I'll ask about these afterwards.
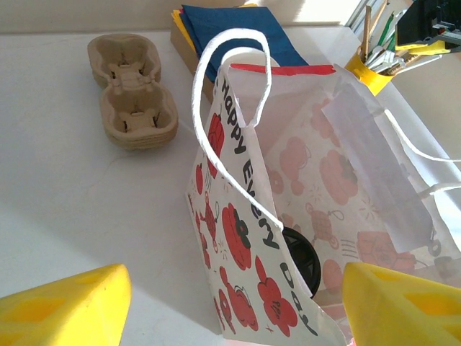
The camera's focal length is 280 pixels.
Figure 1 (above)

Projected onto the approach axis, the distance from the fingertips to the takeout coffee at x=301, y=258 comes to 16.2cm.
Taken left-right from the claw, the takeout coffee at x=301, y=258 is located 7.2cm to the right.
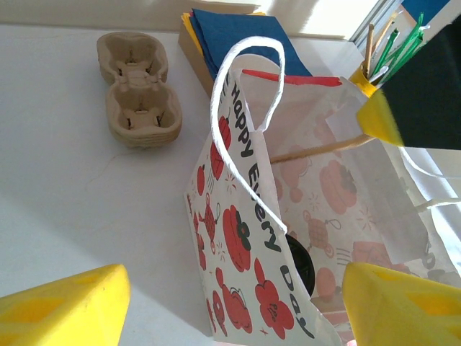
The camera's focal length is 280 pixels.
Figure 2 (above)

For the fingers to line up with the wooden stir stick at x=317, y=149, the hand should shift 9.1cm to the right.
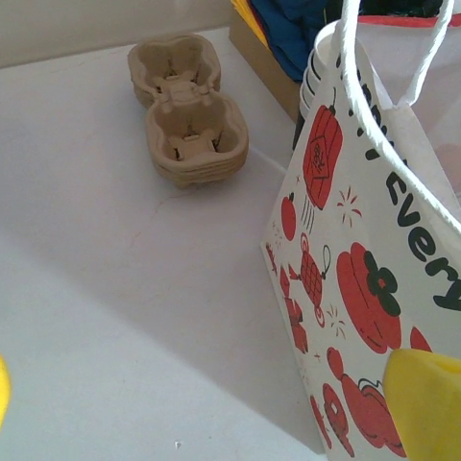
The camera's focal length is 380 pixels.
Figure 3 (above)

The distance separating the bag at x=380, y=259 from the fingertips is 12.0cm.
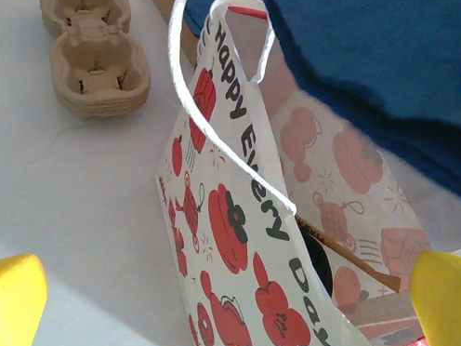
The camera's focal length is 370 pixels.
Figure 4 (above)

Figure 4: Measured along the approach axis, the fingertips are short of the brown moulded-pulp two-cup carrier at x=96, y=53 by 37.1cm.
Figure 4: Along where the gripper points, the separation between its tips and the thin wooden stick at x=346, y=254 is 16.1cm.
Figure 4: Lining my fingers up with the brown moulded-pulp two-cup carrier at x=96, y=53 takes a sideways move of 15.5cm to the left.
